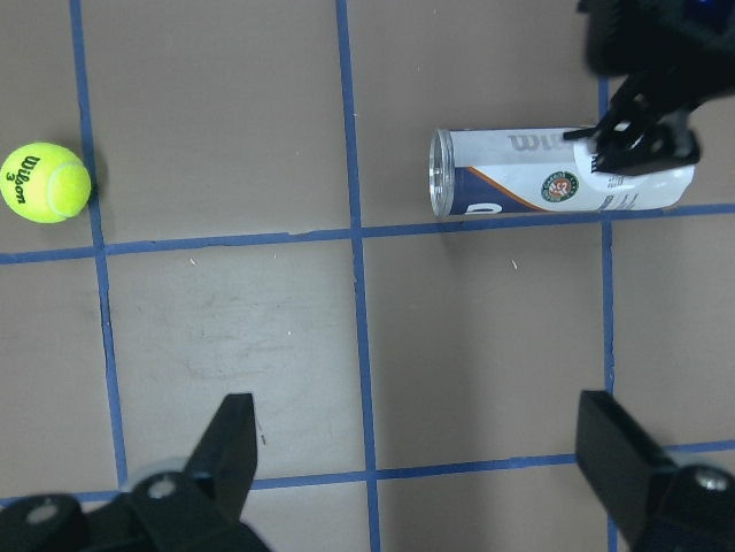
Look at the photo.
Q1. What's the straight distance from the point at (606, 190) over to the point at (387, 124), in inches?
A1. They're about 7.9 in apart.

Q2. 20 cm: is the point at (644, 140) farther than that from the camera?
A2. Yes

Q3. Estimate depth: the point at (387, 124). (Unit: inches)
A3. The point at (387, 124) sits about 19.6 in away.

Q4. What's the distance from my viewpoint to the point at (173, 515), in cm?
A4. Depth: 9.1 cm.

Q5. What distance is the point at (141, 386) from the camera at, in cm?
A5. About 50.8 cm from the camera.

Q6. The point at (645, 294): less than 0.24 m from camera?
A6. No

